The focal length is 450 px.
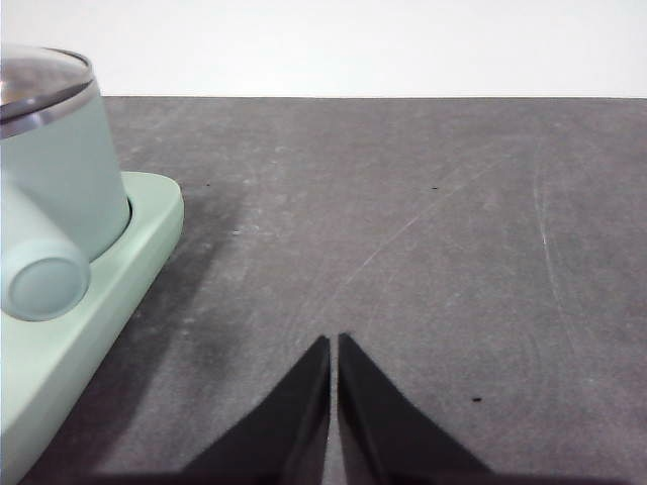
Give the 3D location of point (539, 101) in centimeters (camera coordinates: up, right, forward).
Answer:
(20.4, 30.3, 66.9)

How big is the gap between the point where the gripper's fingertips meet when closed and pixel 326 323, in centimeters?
17.4

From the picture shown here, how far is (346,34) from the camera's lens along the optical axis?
650 millimetres

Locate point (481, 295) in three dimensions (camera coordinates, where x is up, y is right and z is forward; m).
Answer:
(-0.038, 0.104, 0.316)

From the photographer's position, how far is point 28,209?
183 millimetres

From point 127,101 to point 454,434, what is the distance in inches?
26.01

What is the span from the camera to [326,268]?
34.3 cm

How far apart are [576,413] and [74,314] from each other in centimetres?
25.9

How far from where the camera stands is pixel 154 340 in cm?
28.5

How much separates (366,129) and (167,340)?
39.1 centimetres

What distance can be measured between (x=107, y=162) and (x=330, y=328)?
6.56 inches

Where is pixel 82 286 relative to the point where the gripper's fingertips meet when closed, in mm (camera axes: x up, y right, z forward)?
(13, -92, 44)

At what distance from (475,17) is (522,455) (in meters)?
0.588

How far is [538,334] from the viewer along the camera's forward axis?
28.5 cm

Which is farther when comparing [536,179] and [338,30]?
[338,30]

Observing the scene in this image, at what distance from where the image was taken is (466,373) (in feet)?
0.856

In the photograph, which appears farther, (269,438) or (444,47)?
(444,47)

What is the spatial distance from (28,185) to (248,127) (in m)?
0.400

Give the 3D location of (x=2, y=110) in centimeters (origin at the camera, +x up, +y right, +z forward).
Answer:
(5.7, -14.5, 20.0)

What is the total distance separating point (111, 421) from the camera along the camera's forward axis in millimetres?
237

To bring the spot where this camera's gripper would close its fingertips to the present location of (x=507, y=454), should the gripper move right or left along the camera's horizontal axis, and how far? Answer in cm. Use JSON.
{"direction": "right", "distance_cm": 8.4}

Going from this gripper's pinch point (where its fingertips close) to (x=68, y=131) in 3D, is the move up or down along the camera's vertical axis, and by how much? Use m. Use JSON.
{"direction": "up", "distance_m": 0.084}

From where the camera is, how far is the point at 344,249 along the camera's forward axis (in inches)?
14.36

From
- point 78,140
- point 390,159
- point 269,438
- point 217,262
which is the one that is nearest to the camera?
point 269,438

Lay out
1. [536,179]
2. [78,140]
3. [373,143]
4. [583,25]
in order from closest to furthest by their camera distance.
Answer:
[78,140] < [536,179] < [373,143] < [583,25]

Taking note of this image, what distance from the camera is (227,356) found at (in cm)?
27.3

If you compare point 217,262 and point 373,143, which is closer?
point 217,262
